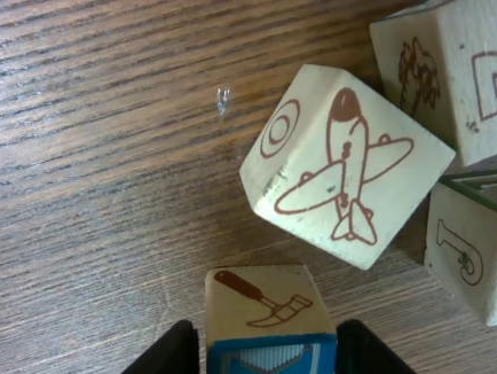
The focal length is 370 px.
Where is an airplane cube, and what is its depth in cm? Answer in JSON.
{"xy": [344, 166], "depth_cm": 6.8}
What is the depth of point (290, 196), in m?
0.069
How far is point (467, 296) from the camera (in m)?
0.096
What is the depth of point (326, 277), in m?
0.114
